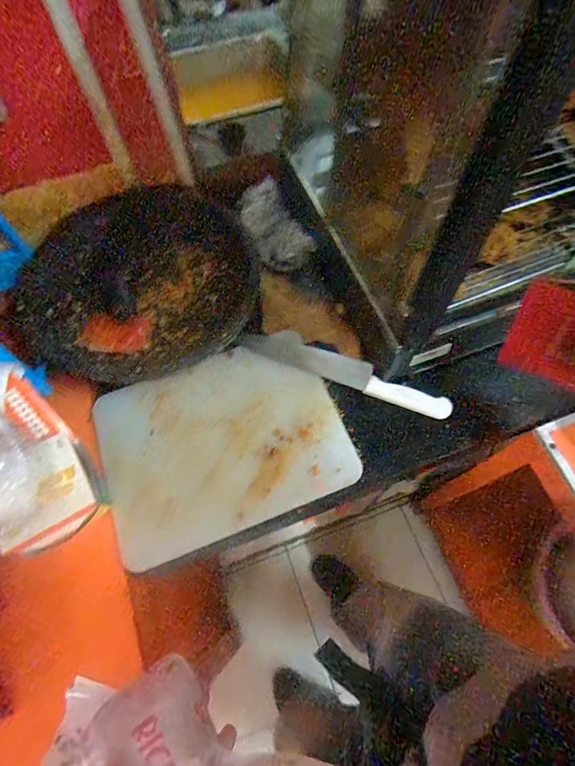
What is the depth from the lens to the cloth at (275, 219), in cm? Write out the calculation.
Edge pixels: (248, 187), (300, 268)
Real size parallel to the image plane ≈ 17.9 cm
Size in the image = √((300 − 248)² + (268 − 187)²) = 96 px
Focal length ≈ 400 px
Depth = focal length × real size ÷ size in the image = 400 × 17.9 ÷ 96 = 74.6 cm
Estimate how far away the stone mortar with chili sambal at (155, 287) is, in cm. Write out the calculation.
Edge pixels: (11, 290), (259, 290)
Real size parallel to the image plane ≈ 43.3 cm
Size in the image = 259 − 11 = 248 px
Depth = focal length × real size ÷ size in the image = 400 × 43.3 ÷ 248 = 69.8 cm
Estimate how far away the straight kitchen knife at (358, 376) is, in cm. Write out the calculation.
Edge pixels: (249, 335), (452, 411)
Real size parallel to the image plane ≈ 35.4 cm
Size in the image = √((452 − 249)² + (411 − 335)²) = 217 px
Depth = focal length × real size ÷ size in the image = 400 × 35.4 ÷ 217 = 65.3 cm
